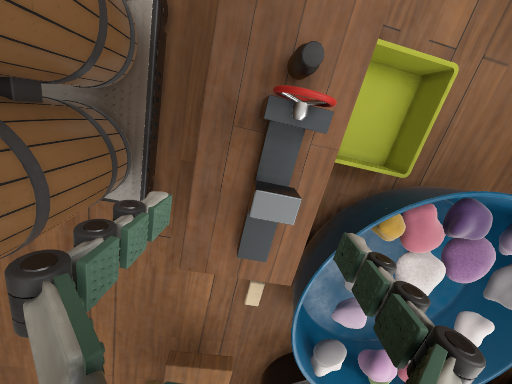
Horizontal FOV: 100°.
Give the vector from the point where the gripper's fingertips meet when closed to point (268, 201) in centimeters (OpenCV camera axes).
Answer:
(3.5, 0.3, 47.0)

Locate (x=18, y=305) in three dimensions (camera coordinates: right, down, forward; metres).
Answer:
(-0.070, 0.033, 0.064)

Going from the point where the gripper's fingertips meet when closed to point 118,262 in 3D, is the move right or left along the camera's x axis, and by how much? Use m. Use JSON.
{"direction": "left", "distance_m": 0.059}

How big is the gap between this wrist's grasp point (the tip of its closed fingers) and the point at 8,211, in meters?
0.55

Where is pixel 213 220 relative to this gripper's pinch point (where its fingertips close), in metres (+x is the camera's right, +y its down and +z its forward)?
(-0.166, 0.087, 0.701)

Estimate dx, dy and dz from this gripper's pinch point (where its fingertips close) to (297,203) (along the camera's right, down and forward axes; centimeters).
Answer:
(11.9, 0.9, 47.8)

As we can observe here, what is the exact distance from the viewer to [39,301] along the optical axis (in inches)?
2.46

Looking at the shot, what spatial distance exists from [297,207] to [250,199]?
0.15 metres

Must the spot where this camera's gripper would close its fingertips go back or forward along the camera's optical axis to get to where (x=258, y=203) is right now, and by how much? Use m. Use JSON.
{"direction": "forward", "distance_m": 0.471}

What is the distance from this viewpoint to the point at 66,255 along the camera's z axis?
0.07 m

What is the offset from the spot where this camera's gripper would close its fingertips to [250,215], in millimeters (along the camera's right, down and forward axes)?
(-16, 44, 483)

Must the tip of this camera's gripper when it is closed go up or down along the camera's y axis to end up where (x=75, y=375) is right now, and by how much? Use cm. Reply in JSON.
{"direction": "down", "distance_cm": 1.6}

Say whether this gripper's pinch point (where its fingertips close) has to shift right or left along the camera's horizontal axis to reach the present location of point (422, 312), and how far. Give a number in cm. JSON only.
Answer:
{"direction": "right", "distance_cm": 6.9}

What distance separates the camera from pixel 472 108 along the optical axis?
1.06 metres

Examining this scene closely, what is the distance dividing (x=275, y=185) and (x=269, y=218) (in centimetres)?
11.2

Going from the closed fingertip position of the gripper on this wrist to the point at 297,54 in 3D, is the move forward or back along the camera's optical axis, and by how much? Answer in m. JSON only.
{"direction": "forward", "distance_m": 0.442}

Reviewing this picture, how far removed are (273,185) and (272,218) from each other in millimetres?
107

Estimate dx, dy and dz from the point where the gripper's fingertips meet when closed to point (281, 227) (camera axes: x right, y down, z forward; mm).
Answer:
(102, 119, 728)

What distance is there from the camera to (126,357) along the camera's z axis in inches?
58.62

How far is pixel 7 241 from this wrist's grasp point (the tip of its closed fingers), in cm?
58.8
